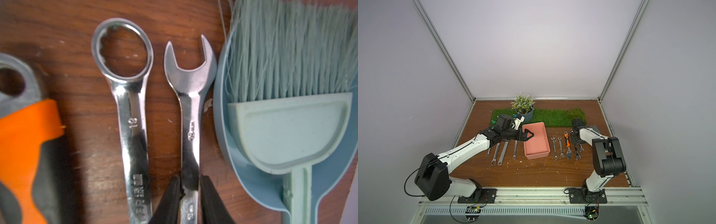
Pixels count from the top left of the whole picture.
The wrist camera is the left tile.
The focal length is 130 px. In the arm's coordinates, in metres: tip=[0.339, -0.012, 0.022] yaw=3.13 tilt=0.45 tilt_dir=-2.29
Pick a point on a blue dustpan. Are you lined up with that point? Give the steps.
Blue dustpan: at (220, 119)
Where the gripper would land: (182, 184)
Error right in the picture: about 0.022 m
Error up in the picture: about 0.047 m
Picture right, in the arm's axes = (cos(yaw), sin(yaw)) = (cos(3.13), sin(3.13)) = (-1.000, 0.012)
Picture up, in the arm's axes = (-sin(yaw), cos(yaw)) = (-0.012, -1.000)
Move = error right * picture right + error up * picture up = 0.022 * (-1.000, 0.012) + 0.047 * (-0.012, -1.000) = (-0.023, -0.047) m
New position = tip + move = (0.339, -0.012) + (-0.023, -0.047) = (0.316, -0.059) m
Distance to move = sqrt((-0.023)^2 + (-0.047)^2) = 0.052 m
Lined up (within 0.02 m)? 0.052 >= 0.02, so no
